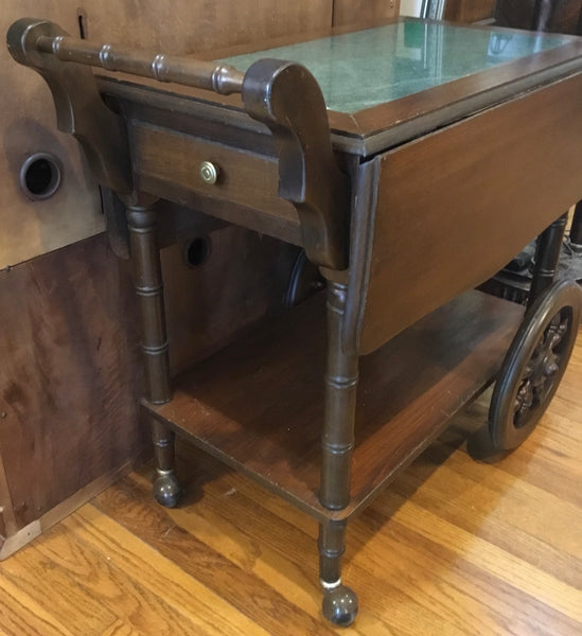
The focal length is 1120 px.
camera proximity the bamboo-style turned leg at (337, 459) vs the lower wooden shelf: bamboo-style turned leg
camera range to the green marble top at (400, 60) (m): 1.7
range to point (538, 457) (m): 2.1
